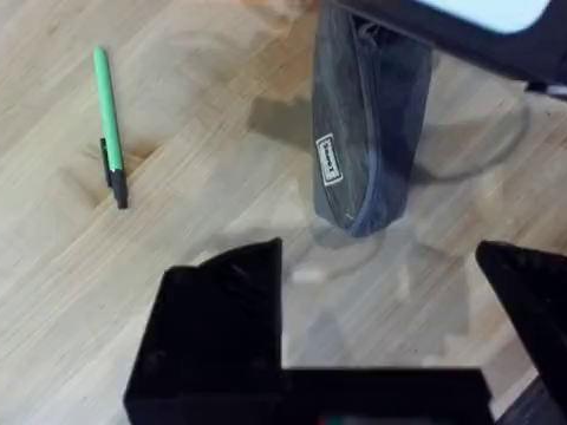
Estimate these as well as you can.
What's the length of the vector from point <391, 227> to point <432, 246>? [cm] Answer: 3.8 cm
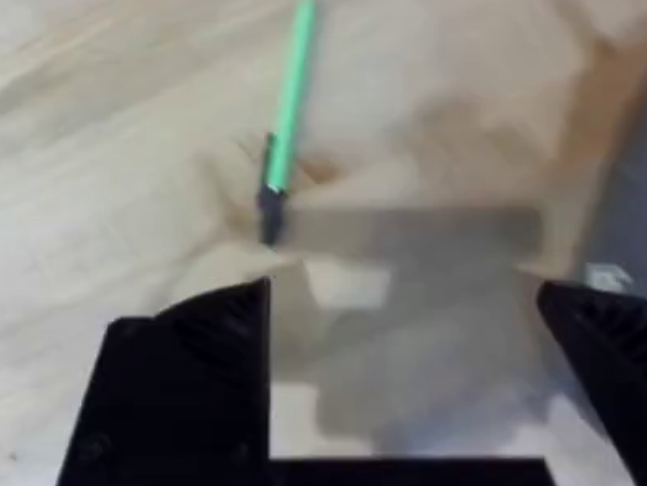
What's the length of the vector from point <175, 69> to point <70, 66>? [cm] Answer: 6.7 cm
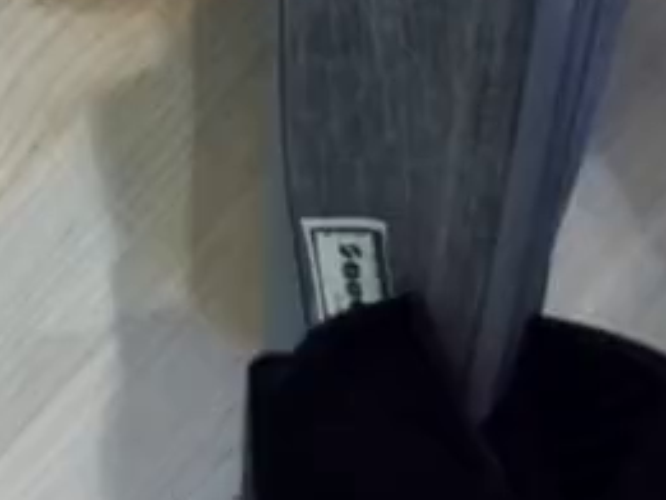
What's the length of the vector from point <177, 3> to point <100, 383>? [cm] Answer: 10.2 cm
